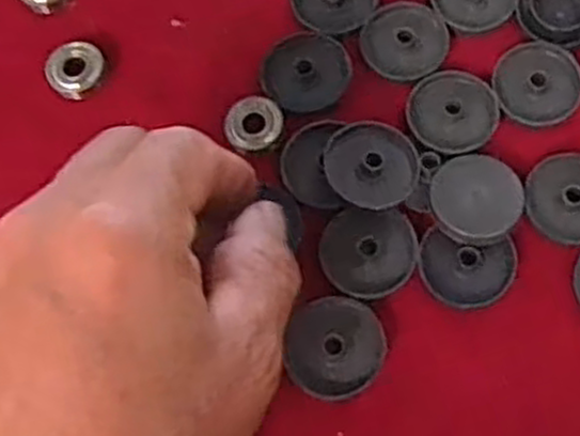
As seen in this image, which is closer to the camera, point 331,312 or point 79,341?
point 79,341

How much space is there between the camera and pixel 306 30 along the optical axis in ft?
1.05

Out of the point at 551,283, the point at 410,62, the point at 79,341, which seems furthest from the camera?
the point at 410,62

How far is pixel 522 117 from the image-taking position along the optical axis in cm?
29.7

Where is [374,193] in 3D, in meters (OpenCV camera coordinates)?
(0.030, -0.009, 0.292)

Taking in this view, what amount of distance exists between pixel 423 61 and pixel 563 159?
65 millimetres

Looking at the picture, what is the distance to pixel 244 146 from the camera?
0.31 m

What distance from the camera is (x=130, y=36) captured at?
13.18 inches

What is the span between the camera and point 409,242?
288 millimetres

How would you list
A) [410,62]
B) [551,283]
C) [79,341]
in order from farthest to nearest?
1. [410,62]
2. [551,283]
3. [79,341]

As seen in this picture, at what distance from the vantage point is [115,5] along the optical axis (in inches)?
13.51

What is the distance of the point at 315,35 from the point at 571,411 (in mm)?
167

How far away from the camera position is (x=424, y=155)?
0.971ft

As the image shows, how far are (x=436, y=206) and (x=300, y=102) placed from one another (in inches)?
2.59

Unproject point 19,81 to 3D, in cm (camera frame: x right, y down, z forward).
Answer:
(-10.2, -5.3, 33.7)

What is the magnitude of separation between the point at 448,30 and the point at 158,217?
0.16 m

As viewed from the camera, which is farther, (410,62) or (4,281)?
(410,62)

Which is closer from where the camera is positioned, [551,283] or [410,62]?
[551,283]

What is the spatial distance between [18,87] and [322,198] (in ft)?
0.42

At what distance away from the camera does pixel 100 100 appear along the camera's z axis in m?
0.33

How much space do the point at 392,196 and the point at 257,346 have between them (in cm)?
9.9

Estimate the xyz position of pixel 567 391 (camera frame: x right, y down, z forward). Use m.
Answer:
(0.092, 0.058, 0.268)

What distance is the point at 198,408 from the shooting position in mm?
195
